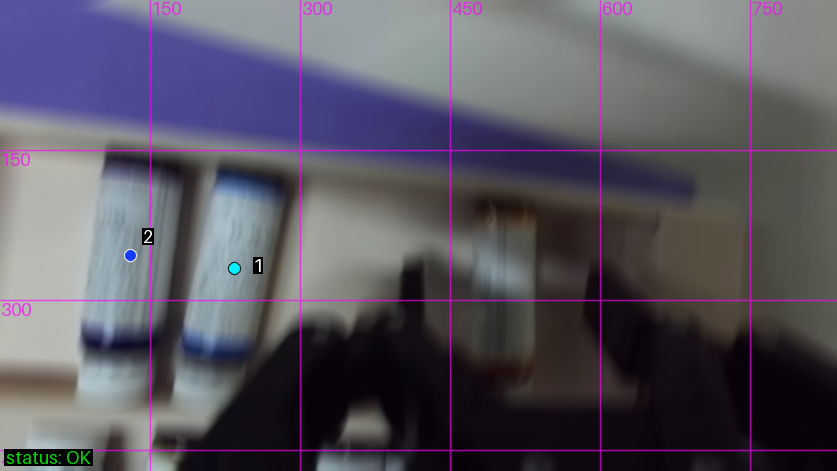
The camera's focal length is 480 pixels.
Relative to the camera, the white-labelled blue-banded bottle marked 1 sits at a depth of 161 mm.
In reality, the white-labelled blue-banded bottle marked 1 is 24 mm wide.
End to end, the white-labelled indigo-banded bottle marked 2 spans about 80 mm.
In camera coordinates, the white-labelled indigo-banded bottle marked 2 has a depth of 153 mm.
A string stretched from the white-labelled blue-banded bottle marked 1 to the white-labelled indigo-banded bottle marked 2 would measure 31 mm.
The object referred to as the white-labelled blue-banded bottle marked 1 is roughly 81 mm long.
